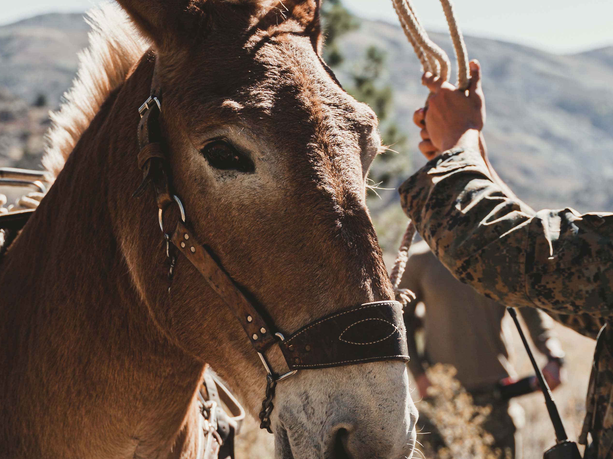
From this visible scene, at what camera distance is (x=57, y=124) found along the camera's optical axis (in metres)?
2.45

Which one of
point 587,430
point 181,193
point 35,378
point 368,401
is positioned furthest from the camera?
point 587,430

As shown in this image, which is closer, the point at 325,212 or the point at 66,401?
the point at 325,212

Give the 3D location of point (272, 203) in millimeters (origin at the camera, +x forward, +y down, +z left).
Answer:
(1617, -50, 64)

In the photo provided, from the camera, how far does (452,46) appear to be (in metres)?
2.37

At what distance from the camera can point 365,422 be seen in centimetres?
147

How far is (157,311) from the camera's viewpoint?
1807 mm

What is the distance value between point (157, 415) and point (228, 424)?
27.8 inches

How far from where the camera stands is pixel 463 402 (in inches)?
199

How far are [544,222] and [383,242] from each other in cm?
922

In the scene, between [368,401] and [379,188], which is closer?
[368,401]

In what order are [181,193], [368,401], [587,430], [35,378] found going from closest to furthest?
[368,401] < [181,193] < [35,378] < [587,430]

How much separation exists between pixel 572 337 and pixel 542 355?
1566 cm

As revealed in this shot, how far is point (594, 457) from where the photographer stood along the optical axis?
2.37 metres

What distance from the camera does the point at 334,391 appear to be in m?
1.49

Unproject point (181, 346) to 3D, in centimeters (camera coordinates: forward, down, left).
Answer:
(181, 25, 27)

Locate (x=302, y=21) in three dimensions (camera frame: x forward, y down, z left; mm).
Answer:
(2007, -490, 9)

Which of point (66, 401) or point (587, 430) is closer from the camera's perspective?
point (66, 401)

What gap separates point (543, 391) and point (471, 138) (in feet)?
2.66

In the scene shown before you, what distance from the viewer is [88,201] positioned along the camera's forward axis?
6.78ft

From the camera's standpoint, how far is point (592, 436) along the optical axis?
241 cm

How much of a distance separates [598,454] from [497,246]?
747 millimetres

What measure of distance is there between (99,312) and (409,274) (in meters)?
4.55
